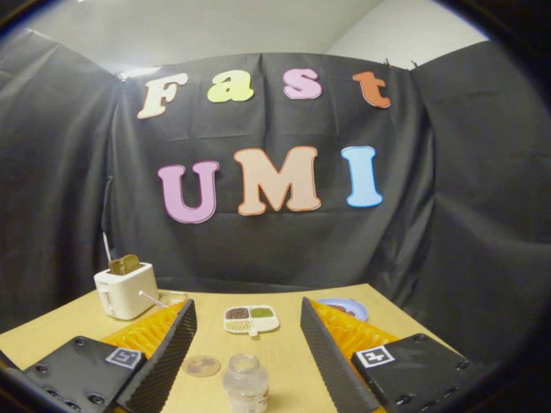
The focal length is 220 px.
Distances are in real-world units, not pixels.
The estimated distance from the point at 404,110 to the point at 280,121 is 62.4 cm.
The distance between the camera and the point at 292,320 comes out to 54.1 cm.
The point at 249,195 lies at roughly 92.1 cm from the camera.
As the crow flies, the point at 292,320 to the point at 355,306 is 19.1 cm.
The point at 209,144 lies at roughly 95.9 cm from the camera.
